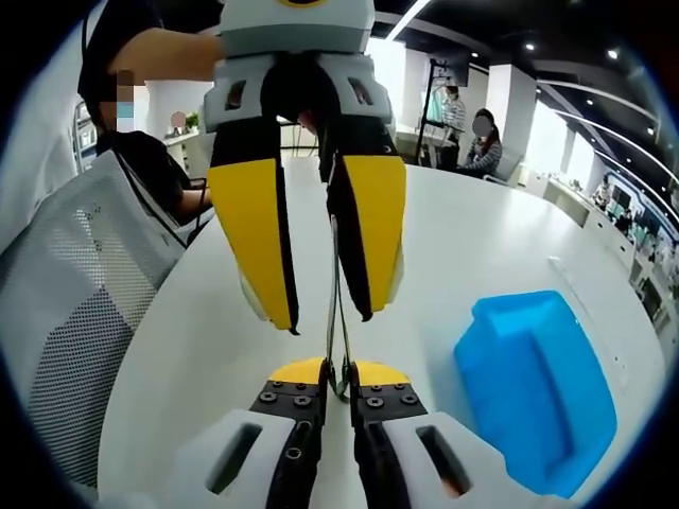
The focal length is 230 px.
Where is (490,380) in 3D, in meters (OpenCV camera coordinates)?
(0.093, 0.075, 0.101)

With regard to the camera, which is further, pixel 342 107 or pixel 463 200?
pixel 463 200

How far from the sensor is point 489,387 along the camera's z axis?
101 millimetres

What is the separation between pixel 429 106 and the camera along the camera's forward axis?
138.6 cm

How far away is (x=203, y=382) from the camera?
0.12 metres

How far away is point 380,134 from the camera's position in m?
0.07

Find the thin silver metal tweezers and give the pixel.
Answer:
(337, 319)

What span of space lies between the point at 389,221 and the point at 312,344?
0.12 meters

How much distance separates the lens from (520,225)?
0.37m

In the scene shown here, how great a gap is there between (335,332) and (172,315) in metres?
0.15

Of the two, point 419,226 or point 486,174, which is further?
point 486,174

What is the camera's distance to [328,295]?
197 mm

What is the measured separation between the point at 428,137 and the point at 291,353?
2.23 meters

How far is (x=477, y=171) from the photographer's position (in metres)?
1.60

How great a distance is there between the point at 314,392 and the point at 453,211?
1.285 feet

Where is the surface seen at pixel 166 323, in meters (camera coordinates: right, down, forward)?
(-0.156, 0.057, 0.150)

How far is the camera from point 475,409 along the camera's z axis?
0.11 metres

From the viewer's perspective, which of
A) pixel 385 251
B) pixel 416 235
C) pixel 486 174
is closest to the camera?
pixel 385 251
